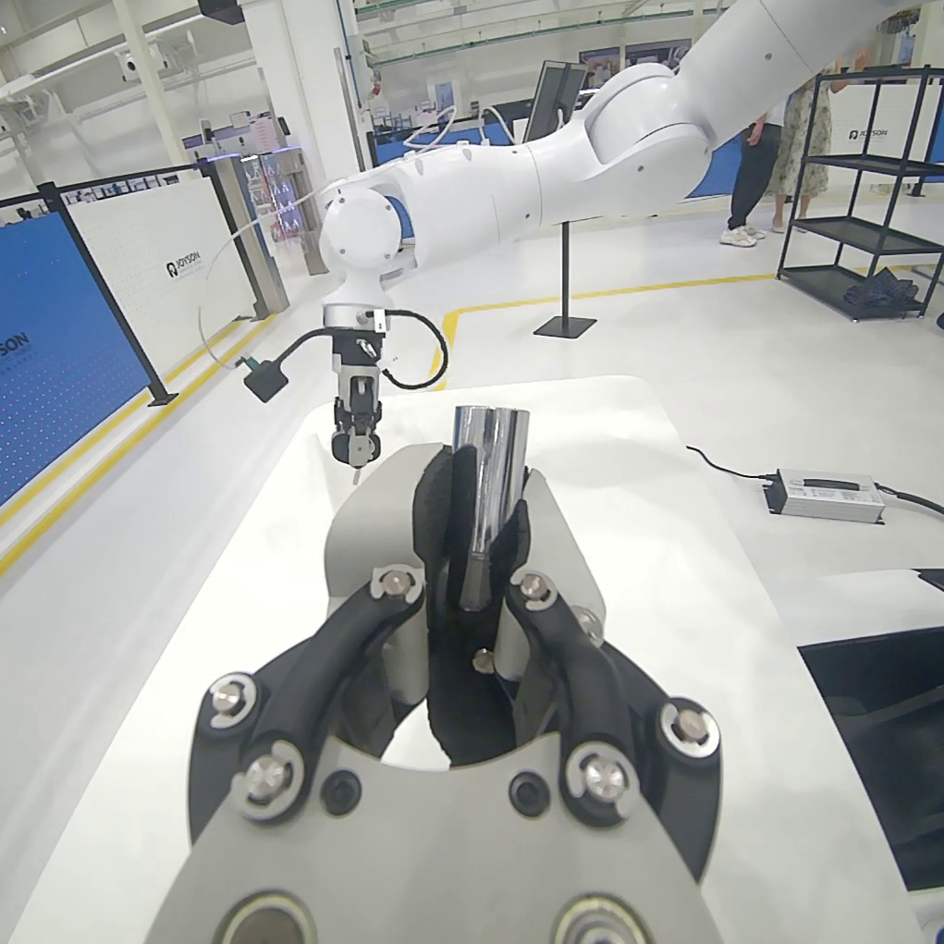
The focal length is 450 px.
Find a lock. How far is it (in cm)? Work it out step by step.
Pixel: (486, 485)
Edge pixels: (484, 608), (492, 407)
Size in the image = √((492 − 484)² + (608 − 407)²) = 201 px
True size ≈ 4.8 cm
Depth = focal length × true size ÷ size in the image = 450 × 4.8 ÷ 201 = 10.7 cm
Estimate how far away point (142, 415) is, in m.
2.549
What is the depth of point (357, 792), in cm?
6.1
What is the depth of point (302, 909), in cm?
4.9
